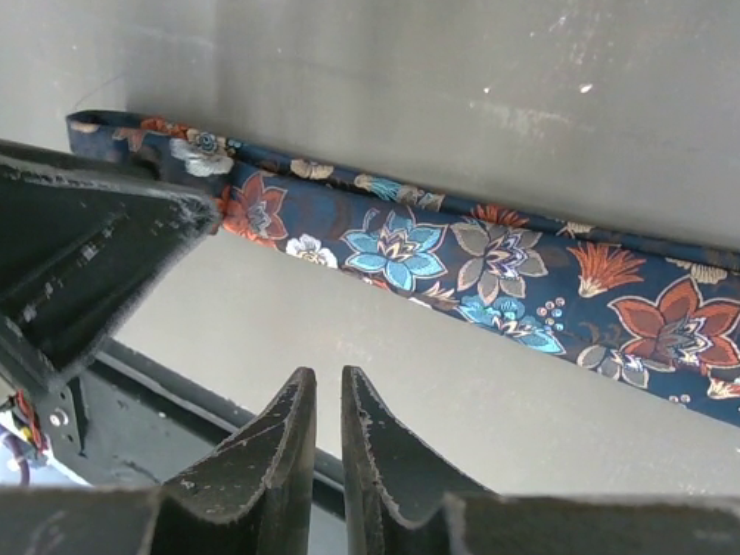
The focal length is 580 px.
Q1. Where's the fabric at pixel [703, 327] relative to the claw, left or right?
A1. right

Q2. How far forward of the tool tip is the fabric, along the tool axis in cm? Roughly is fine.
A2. 2 cm

